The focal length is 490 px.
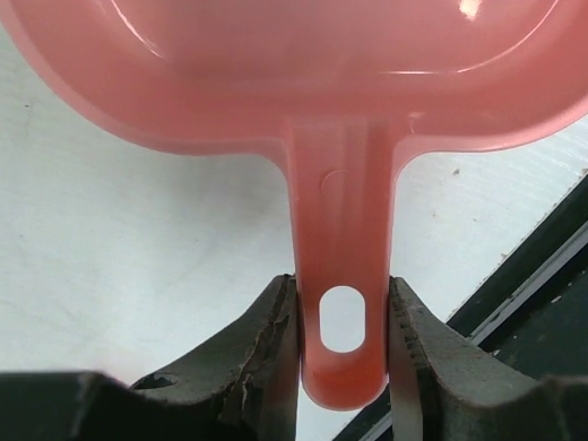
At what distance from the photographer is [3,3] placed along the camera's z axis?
10.6 cm

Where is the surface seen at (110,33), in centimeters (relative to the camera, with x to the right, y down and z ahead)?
(-4.7, -4.9, 13.4)

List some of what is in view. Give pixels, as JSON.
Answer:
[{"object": "handle pinched", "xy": [344, 335]}]

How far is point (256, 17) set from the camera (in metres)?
0.131

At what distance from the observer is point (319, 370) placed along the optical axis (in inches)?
5.51

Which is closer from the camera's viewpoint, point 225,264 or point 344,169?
point 344,169

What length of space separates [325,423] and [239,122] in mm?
217

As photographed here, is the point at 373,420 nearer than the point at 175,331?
No

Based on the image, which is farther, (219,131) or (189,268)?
(189,268)

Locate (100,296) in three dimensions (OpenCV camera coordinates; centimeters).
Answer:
(-8.2, 3.3, 22.0)

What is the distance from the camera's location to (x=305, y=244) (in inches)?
5.13

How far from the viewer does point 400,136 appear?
0.383ft

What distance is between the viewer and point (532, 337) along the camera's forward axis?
0.223m

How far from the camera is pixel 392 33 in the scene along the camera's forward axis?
130 mm

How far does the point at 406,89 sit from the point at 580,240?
109 mm

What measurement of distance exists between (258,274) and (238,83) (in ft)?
0.287

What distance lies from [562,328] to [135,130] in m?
0.202

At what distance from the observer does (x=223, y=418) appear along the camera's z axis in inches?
2.06
